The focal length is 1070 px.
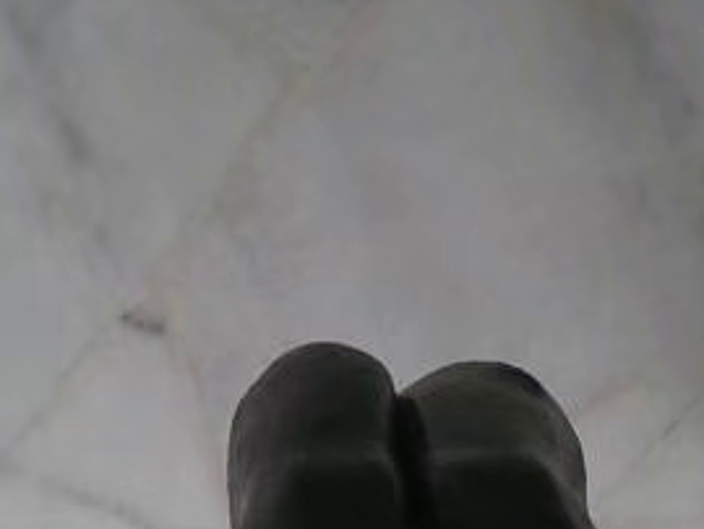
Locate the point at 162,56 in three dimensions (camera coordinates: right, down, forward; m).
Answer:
(-0.117, -0.128, 0.674)

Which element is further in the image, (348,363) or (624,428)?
(624,428)

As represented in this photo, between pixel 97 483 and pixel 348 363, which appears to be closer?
pixel 348 363

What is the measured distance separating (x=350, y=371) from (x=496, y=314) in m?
0.554

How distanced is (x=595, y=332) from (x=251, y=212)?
0.217 m

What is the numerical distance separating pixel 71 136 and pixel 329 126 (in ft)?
0.541

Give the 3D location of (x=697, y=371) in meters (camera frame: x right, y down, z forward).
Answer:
(0.198, 0.062, 0.622)

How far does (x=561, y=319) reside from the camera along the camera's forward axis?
2.080 ft

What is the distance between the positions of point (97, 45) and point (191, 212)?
12.0cm

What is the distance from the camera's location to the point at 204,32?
670 millimetres

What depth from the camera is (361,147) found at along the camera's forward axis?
653mm

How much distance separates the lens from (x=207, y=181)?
2.190ft

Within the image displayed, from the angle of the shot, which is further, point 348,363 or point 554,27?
point 554,27

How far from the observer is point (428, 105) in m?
0.648

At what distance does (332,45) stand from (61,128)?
179mm

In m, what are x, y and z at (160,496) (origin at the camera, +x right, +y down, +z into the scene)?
(-0.121, 0.146, 0.669)

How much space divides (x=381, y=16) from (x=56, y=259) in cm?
25.1

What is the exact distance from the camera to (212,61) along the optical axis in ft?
2.192

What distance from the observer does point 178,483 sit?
667 millimetres

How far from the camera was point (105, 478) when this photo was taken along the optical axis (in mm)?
675

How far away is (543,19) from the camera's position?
639 millimetres
